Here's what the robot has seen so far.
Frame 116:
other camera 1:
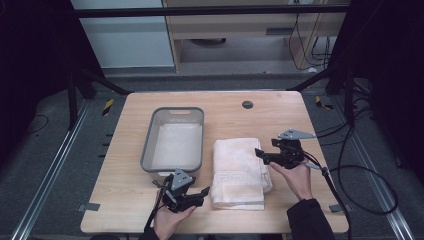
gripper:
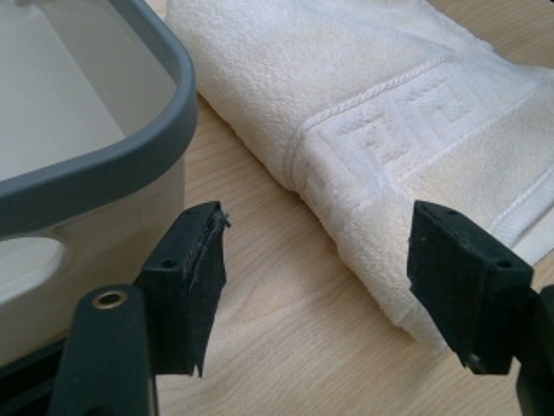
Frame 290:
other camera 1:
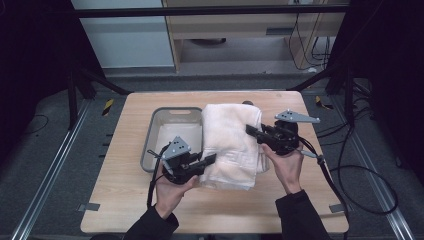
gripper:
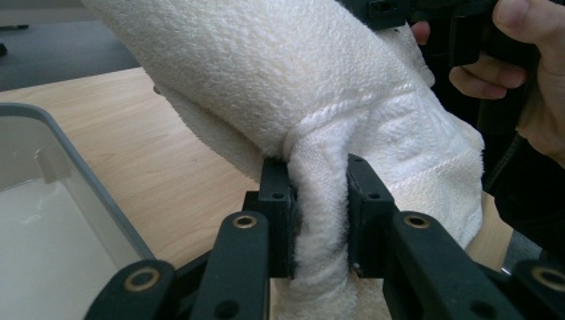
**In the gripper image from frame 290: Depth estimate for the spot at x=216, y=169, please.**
36.2cm

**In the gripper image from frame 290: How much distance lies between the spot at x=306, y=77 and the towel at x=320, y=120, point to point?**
1.4cm

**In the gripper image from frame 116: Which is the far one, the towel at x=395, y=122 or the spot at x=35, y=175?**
the towel at x=395, y=122

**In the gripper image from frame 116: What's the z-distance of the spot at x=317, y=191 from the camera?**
16.0cm

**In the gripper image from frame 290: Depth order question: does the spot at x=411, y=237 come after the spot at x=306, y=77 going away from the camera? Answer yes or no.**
no

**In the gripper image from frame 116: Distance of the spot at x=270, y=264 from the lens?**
17.6cm

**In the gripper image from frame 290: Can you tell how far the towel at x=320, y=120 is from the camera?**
8.9cm

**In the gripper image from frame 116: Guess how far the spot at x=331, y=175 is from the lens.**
15.3cm

